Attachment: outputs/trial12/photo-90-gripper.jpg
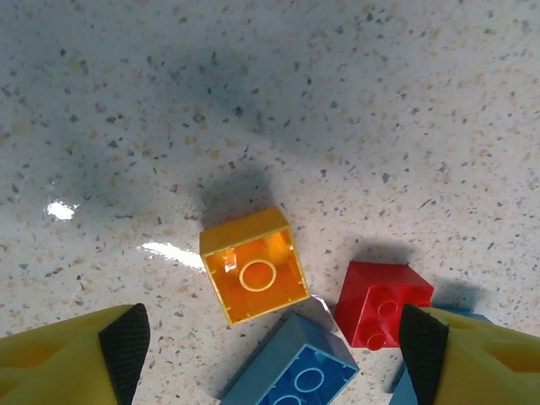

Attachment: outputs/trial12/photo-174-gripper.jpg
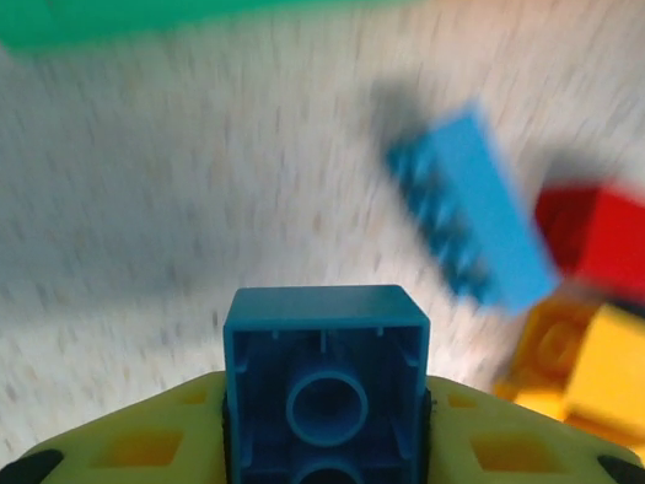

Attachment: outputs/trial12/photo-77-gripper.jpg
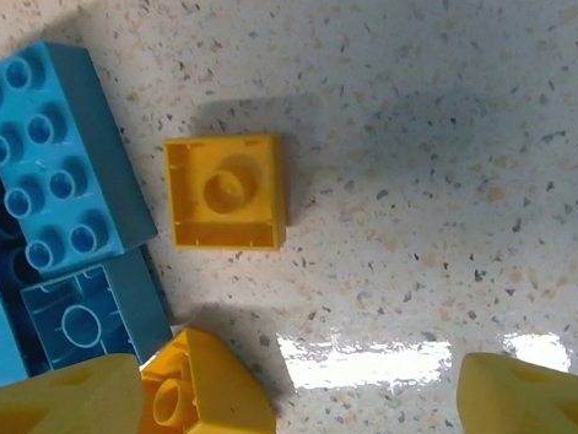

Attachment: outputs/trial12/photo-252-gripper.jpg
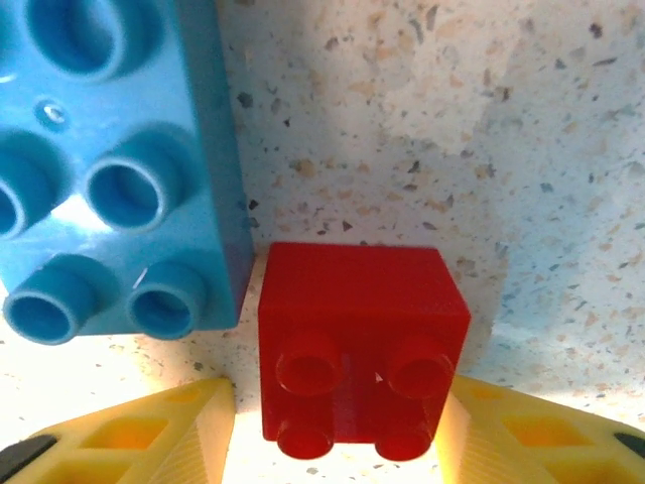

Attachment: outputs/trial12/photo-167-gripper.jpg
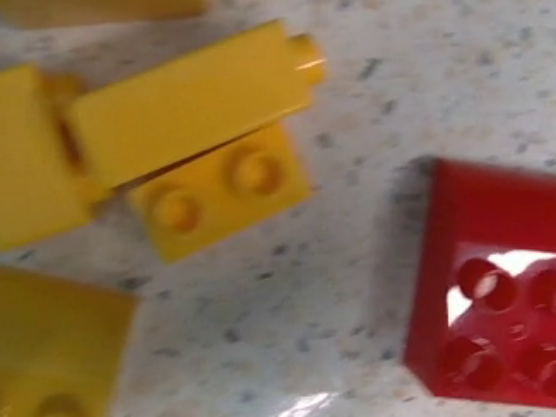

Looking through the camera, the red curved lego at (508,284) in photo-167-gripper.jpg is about 13.1 centimeters away.
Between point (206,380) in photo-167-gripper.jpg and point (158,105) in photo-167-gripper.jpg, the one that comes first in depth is point (158,105) in photo-167-gripper.jpg.
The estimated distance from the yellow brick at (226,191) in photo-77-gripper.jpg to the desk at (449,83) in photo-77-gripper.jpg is 6.7 centimeters.
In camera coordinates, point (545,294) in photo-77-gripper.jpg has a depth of 13.0 centimeters.
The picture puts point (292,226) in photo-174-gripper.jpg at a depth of 16.4 centimeters.
